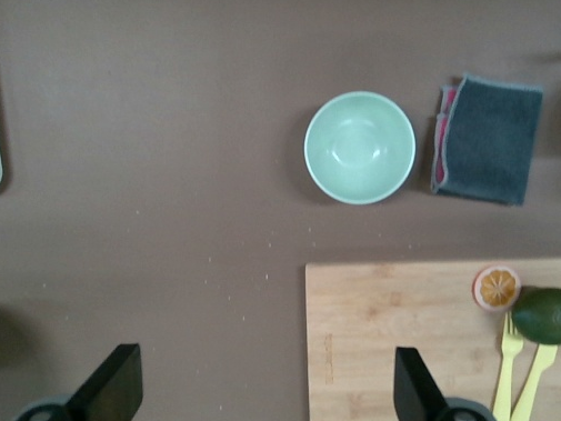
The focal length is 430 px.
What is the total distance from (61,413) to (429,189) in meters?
0.474

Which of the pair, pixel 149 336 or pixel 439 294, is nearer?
pixel 439 294

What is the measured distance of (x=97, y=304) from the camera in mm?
564

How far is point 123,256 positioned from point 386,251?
0.329 m

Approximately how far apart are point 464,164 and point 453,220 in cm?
7.4

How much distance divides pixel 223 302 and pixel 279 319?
0.242 ft

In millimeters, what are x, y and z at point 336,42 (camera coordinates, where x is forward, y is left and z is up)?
(495, -65, 196)

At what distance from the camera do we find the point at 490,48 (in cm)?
48.5

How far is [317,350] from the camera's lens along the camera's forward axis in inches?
21.31

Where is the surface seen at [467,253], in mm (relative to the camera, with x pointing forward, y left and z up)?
(523, -232, -54)

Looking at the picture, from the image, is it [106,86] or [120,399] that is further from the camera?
[106,86]

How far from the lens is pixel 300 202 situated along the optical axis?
527 mm

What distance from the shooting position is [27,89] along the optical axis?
0.527m

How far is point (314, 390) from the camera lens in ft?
1.805

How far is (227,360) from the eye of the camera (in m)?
0.565

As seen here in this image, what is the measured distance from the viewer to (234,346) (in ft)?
1.839

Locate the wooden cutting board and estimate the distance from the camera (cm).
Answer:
(438, 348), 53.1 cm
